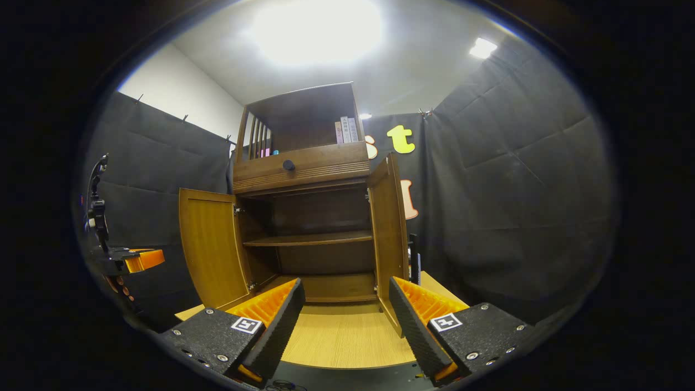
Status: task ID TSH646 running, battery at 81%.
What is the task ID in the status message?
TSH646
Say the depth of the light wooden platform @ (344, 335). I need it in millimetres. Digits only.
419
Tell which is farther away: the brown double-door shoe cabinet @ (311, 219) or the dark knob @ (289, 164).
brown double-door shoe cabinet
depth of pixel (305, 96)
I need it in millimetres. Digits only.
769
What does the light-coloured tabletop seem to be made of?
It seems to be made of wood.
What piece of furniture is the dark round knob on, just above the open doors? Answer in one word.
Cabinet
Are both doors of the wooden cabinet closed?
No, both cabinet doors are standing open.
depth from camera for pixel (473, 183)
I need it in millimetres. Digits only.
819
